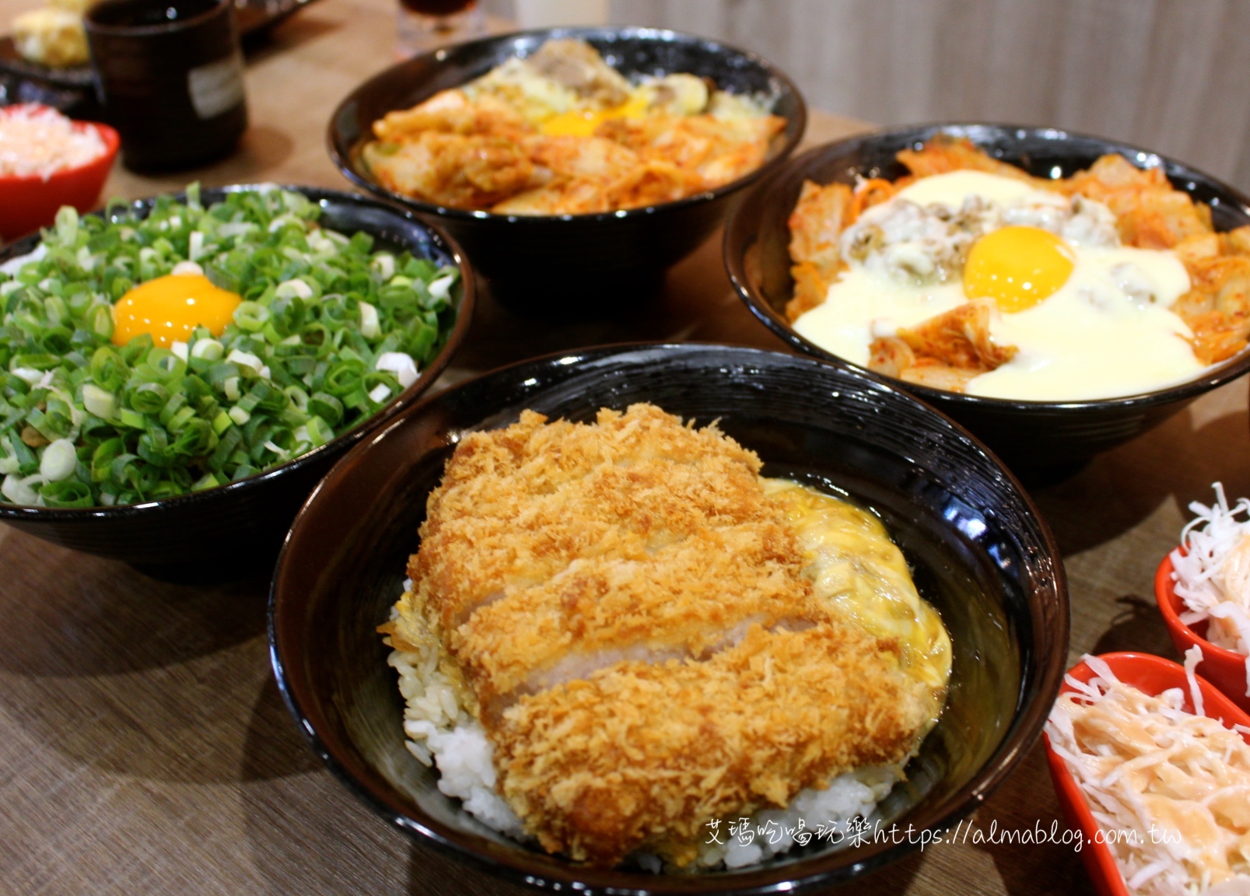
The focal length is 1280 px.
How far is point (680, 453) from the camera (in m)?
0.34
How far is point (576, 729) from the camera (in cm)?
27.8
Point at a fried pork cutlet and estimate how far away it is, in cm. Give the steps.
Location: (642, 634)
Edge pixels: (444, 484), (842, 772)
Size in pixels = √((842 − 444)² + (772 − 484)²) = 491 px
Real size ≈ 11.4 cm
Depth = focal length × real size / size in pixels = 1280 × 11.4 / 491 = 29.7 cm
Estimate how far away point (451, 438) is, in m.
0.35
